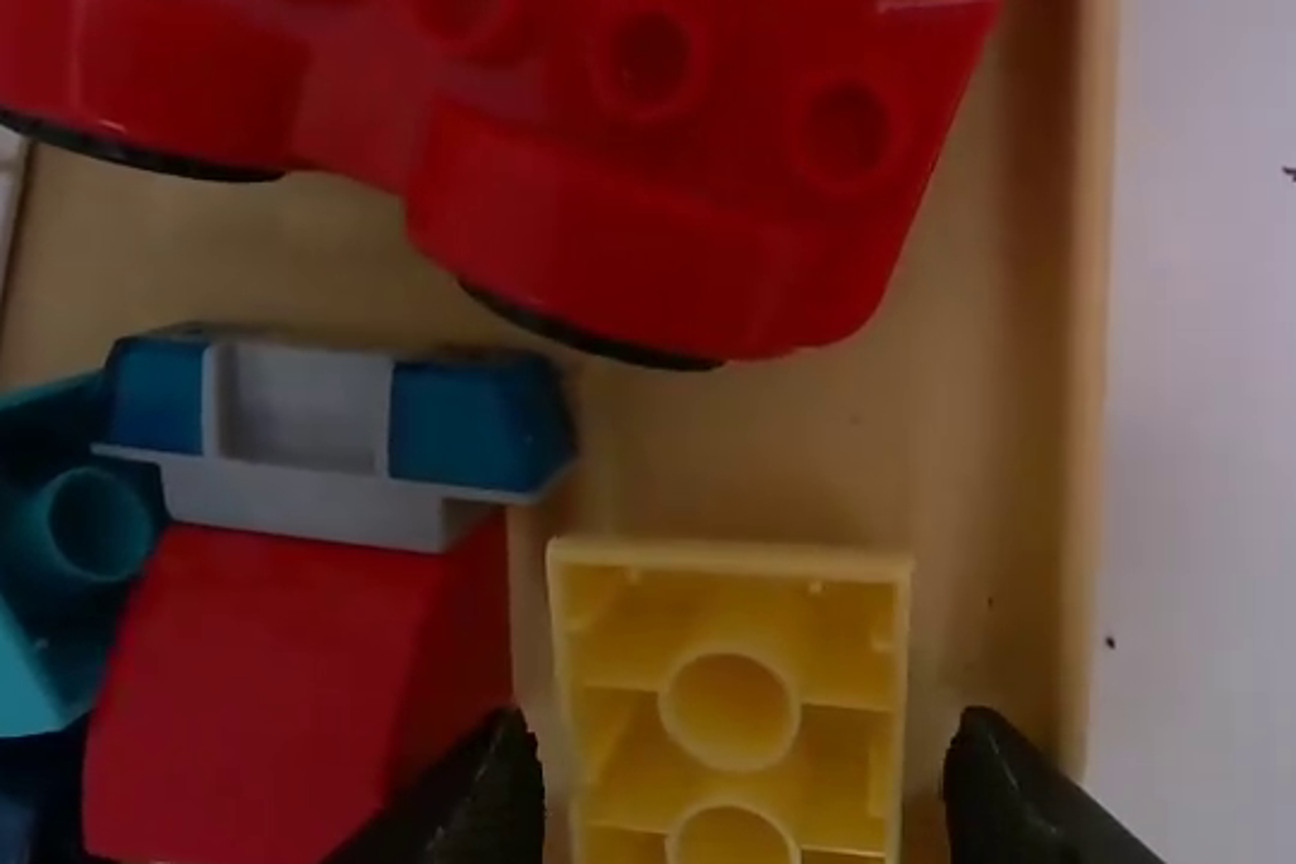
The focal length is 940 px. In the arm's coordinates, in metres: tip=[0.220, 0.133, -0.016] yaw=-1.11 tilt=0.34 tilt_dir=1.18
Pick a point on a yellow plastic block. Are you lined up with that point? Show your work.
Yellow plastic block: pixel (735, 783)
Going straight down, the gripper lands at: (735, 764)
Offset right in the picture ≈ 0.001 m
Offset up in the picture ≈ 0.002 m
Picture right, in the arm's axes = (cos(yaw), sin(yaw)) = (cos(-1.11), sin(-1.11)) = (0.445, -0.896)
Picture up, in the arm's axes = (-sin(yaw), cos(yaw)) = (0.896, 0.445)
Move = offset right · picture right + offset up · picture up = 0.001 · (0.445, -0.896) + 0.002 · (0.896, 0.445) = (0.002, 0.000) m
Target = tip + move = (0.220, 0.133) + (0.002, 0.000) = (0.222, 0.133) m
Distance to move = √(0.002² + 0.000²) = 0.002 m
Lined up (within 0.02 m)? 0.002 < 0.02, so yes
